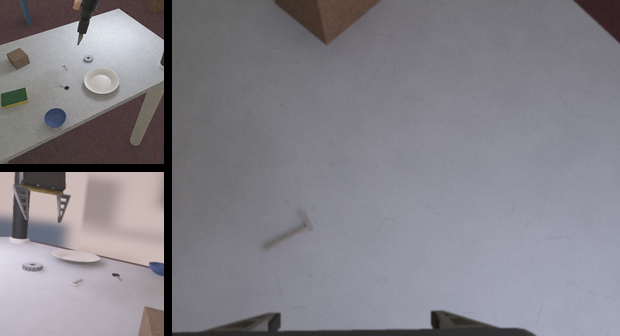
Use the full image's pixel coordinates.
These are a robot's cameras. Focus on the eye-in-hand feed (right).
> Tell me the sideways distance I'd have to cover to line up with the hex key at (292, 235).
left by 63 millimeters
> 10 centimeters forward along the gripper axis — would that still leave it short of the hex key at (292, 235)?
yes
